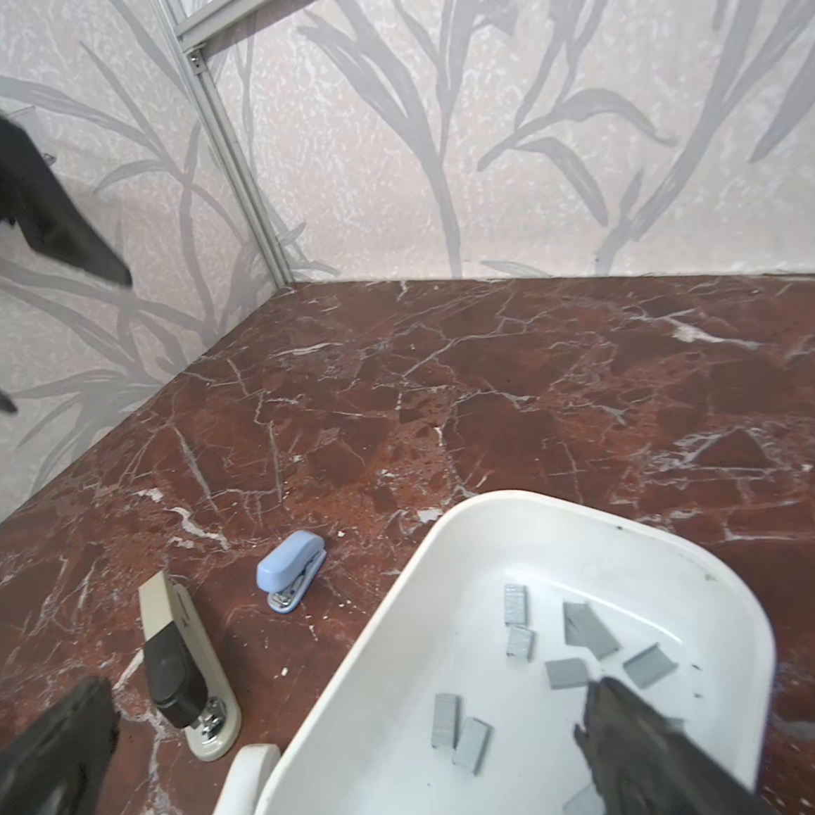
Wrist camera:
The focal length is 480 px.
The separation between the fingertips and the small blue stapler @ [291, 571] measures 0.282 m.
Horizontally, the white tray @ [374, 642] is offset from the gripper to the right.
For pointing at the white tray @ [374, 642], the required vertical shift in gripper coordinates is down.
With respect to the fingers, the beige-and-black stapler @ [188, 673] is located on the left.
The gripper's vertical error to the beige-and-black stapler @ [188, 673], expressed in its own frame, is 0.178 m down.
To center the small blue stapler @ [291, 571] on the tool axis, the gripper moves 0.036 m left and 0.173 m down.
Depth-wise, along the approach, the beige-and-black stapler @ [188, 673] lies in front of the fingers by 0.142 m.
